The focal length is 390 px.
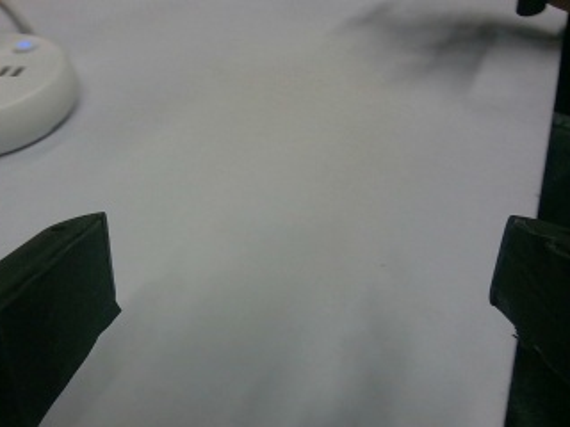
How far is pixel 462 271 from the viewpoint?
0.187m

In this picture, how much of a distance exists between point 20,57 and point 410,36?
12.68 inches

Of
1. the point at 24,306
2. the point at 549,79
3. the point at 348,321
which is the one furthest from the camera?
the point at 549,79

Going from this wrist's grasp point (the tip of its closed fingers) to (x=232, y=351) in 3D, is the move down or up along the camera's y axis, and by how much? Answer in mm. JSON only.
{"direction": "down", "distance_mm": 47}

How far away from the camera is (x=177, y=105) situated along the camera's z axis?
26.7cm

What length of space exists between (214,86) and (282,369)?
21.6 centimetres

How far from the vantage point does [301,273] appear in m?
0.180

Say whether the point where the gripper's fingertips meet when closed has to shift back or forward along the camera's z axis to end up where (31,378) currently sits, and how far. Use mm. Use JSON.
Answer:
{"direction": "back", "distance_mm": 52}

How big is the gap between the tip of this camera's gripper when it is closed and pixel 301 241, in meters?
0.079

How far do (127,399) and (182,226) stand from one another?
0.274ft

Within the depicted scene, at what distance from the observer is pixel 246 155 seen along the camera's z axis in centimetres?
23.5

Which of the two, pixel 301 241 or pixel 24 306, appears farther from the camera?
pixel 301 241

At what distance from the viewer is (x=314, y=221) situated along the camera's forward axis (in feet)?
0.663

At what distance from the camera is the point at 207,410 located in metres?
0.137

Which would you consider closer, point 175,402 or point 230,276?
point 175,402

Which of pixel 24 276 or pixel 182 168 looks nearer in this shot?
pixel 24 276

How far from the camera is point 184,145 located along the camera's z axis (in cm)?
23.8

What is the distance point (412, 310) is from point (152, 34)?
322mm

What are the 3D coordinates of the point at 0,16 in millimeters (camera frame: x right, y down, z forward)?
(-270, -187, 352)

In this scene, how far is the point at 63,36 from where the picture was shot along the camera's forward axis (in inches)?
13.14

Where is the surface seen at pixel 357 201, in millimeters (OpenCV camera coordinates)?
(39, -6, 214)

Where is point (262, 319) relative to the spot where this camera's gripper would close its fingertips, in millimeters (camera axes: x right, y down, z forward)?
(-13, 37, 49)

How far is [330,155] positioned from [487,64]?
7.62 inches

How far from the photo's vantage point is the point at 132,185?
0.211 metres

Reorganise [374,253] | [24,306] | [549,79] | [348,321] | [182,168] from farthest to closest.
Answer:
[549,79] > [182,168] > [374,253] > [348,321] > [24,306]

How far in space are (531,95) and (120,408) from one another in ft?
1.115

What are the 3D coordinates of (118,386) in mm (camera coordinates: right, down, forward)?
(-62, 64, 139)
